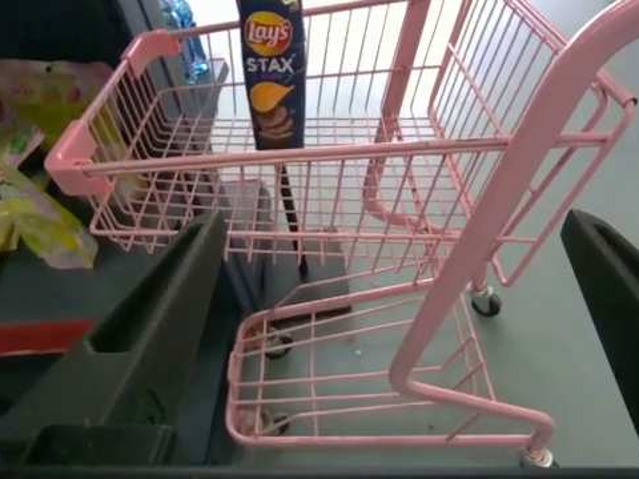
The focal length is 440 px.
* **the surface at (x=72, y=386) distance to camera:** 7.3 cm
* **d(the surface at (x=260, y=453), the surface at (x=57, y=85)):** 67.4 cm
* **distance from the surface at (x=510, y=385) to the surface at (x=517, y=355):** 7.4 cm
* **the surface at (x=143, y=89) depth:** 55.6 cm
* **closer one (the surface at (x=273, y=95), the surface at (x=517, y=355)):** The surface at (x=273, y=95)
